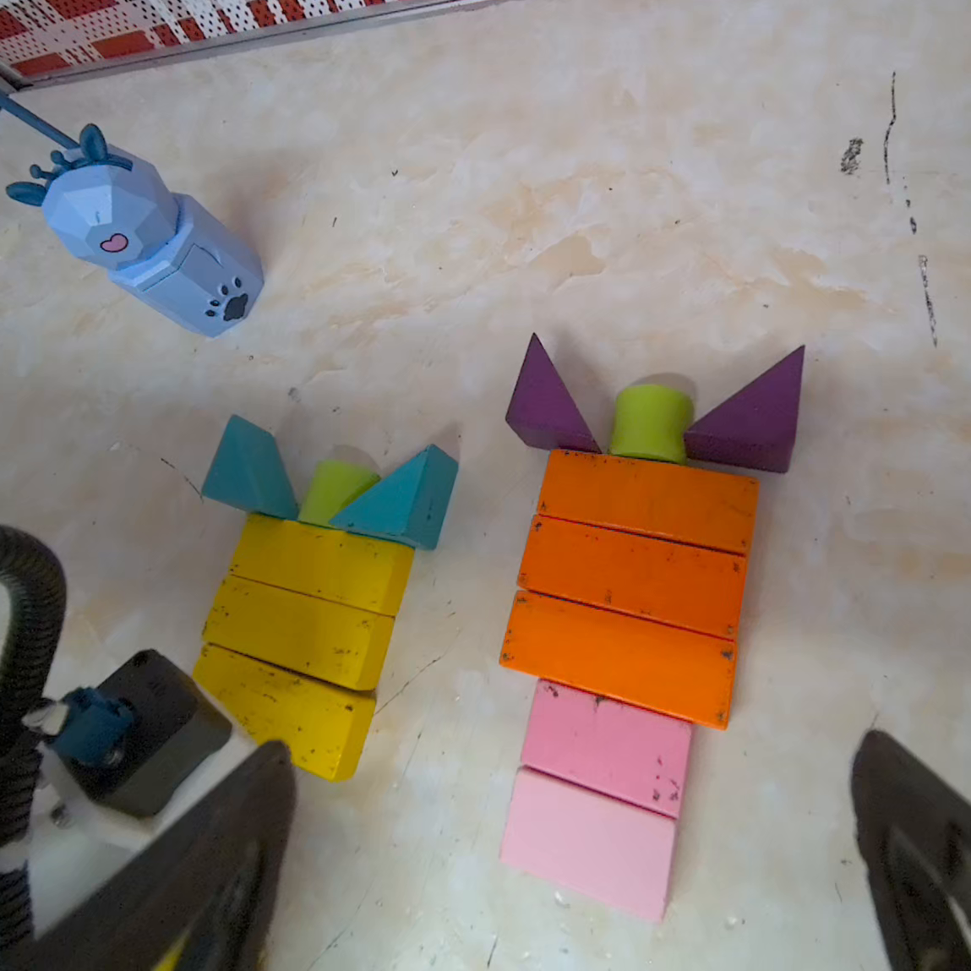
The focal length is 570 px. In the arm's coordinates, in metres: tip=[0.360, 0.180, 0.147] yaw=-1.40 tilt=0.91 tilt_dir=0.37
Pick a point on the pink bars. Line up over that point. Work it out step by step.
Pink bars: pixel (601, 801)
Spot straight below the gripper: (648, 756)
Offset right in the image ≈ -0.018 m
Offset up in the image ≈ -0.014 m
Image right, in the arm's axes = (cos(yaw), sin(yaw)) = (cos(-1.40), sin(-1.40)) = (0.170, -0.985)
Image up, in the arm's axes = (-sin(yaw), cos(yaw)) = (0.985, 0.170)
Move = offset right * image right + offset up * image up = -0.018 * (0.170, -0.985) + (-0.014) * (0.985, 0.170) = (-0.017, 0.015) m
Target = tip + move = (0.360, 0.180) + (-0.017, 0.015) = (0.343, 0.195) m
Distance to move = sqrt((-0.017)^2 + 0.015^2) = 0.023 m
Lined up already (within 0.02 m)? 0.023 >= 0.02, so no
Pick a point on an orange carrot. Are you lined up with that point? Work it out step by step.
Orange carrot: pixel (632, 582)
Spot straight below the gripper: (648, 756)
Offset right in the image ≈ -0.003 m
Offset up in the image ≈ 0.057 m
Image right, in the arm's axes = (cos(yaw), sin(yaw)) = (cos(-1.40), sin(-1.40)) = (0.170, -0.985)
Image up, in the arm's axes = (-sin(yaw), cos(yaw)) = (0.985, 0.170)
Move = offset right * image right + offset up * image up = -0.003 * (0.170, -0.985) + 0.057 * (0.985, 0.170) = (0.056, 0.013) m
Target = tip + move = (0.360, 0.180) + (0.056, 0.013) = (0.416, 0.193) m
Distance to move = sqrt(0.056^2 + 0.013^2) = 0.057 m
Lined up (within 0.02 m)? 0.057 >= 0.02, so no
